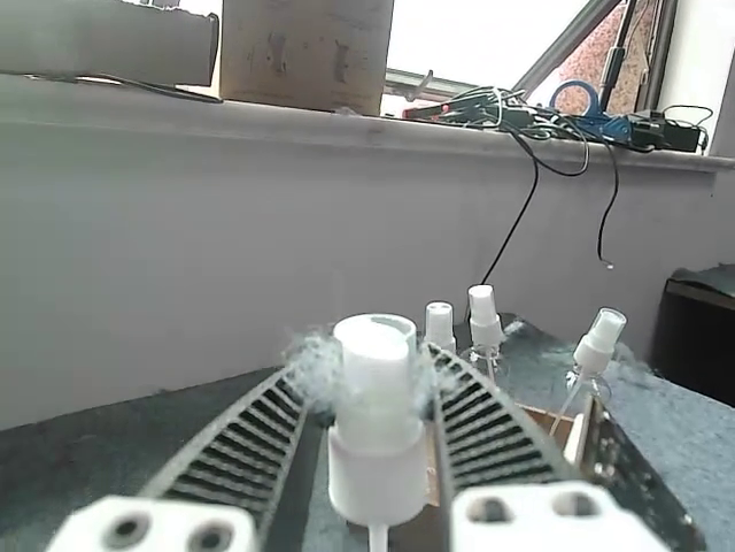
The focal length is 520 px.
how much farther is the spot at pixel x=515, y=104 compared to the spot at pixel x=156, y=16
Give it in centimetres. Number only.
37.5
